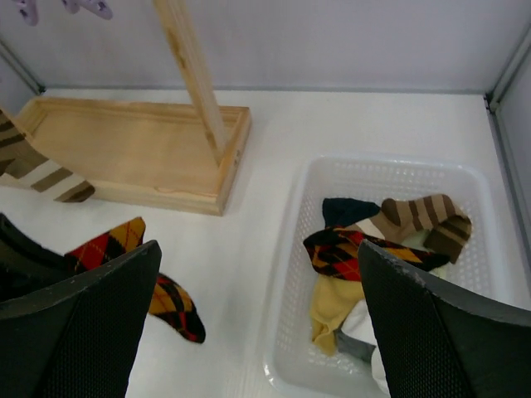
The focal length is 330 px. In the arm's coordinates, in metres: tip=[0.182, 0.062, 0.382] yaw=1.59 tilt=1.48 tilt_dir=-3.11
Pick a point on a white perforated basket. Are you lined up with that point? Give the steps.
White perforated basket: at (297, 369)
Going straight down, the gripper lands at: (293, 360)
Offset right in the picture ≈ 0.004 m
Offset up in the picture ≈ -0.009 m
Picture right, in the arm's axes = (cos(yaw), sin(yaw)) = (cos(1.59), sin(1.59)) = (-0.019, 1.000)
Picture up, in the arm's axes = (-sin(yaw), cos(yaw)) = (-1.000, -0.019)
Move = offset right × picture right + offset up × picture up = 0.004 × (-0.019, 1.000) + (-0.009) × (-1.000, -0.019) = (0.009, 0.004) m
Goal = tip + move = (0.182, 0.062) + (0.009, 0.004) = (0.191, 0.066) m
Length of the move = √(0.009² + 0.004²) = 0.010 m
Lined up (within 0.02 m)? 0.010 < 0.02, so yes
